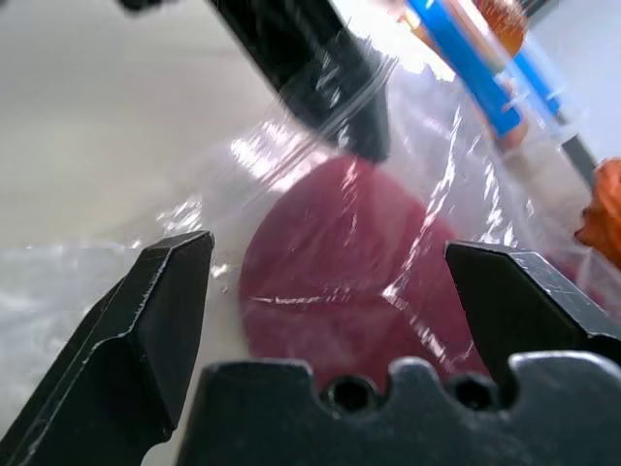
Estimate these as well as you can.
Question: Distance from camera to the point at (452, 251) minus distance to the point at (537, 300): what is it (cm)? Use a full sentence.
Answer: The front-to-back separation from the point at (537, 300) back to the point at (452, 251) is 3.3 cm.

Question: Tell me the distance from the viewpoint to the point at (471, 243). Answer in cm. Use a full sentence.
Answer: Measured from the camera, the point at (471, 243) is 9.6 cm away.

Question: Report the depth value at the point at (515, 282). Answer in cm. Use a full sentence.
Answer: The distance from the camera to the point at (515, 282) is 7.2 cm.

